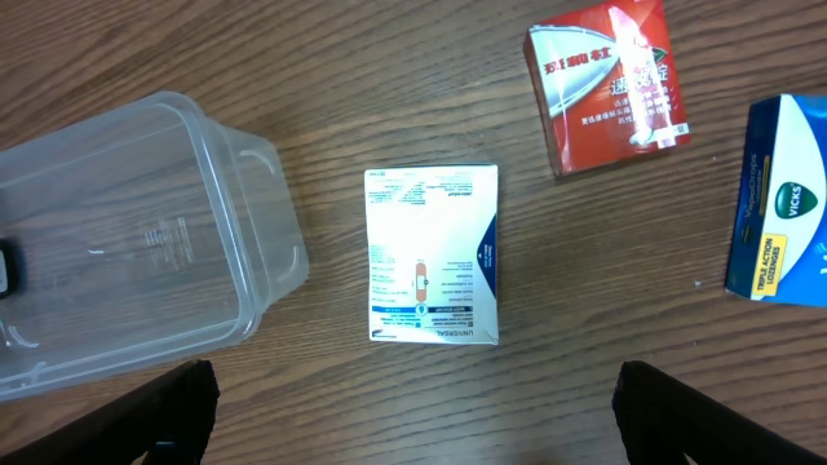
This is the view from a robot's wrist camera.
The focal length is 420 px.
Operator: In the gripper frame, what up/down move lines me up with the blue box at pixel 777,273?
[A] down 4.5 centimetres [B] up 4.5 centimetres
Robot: [A] down 4.5 centimetres
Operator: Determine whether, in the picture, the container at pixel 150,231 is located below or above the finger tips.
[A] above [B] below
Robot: [A] above
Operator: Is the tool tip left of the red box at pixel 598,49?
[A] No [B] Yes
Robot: [B] Yes
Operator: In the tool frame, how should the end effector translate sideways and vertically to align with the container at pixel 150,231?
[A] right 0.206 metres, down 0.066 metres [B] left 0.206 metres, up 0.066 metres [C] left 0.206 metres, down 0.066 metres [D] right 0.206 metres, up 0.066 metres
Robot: [C] left 0.206 metres, down 0.066 metres
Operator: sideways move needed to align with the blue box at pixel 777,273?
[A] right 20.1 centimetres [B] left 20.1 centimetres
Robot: [A] right 20.1 centimetres
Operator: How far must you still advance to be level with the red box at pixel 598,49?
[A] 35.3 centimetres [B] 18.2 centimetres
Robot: [B] 18.2 centimetres
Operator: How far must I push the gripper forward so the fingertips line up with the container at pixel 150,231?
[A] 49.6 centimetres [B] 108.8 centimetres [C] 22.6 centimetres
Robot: [C] 22.6 centimetres
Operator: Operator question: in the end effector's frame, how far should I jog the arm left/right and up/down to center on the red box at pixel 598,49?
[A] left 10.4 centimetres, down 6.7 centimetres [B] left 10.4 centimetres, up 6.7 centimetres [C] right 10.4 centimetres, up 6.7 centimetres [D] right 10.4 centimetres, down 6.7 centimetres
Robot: [C] right 10.4 centimetres, up 6.7 centimetres
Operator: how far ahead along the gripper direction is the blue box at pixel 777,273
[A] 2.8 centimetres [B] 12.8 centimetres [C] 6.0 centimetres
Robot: [B] 12.8 centimetres
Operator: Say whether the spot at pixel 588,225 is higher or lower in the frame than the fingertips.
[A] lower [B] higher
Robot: [B] higher
